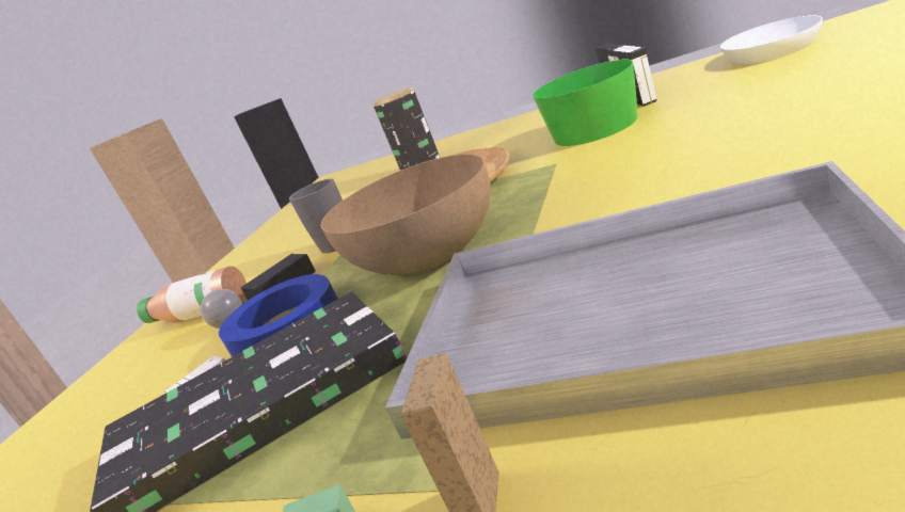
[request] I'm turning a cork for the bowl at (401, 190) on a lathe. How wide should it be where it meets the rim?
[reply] Approx. 6.6 inches
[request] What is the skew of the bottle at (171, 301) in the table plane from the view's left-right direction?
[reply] Approx. 9°
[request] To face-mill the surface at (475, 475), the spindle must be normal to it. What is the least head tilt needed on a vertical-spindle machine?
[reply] Approx. 90°
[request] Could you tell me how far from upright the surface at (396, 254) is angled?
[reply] Approx. 23°
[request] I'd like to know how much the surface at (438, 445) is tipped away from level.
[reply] Approx. 90°
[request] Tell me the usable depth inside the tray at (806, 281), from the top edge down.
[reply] Approx. 0.8 inches
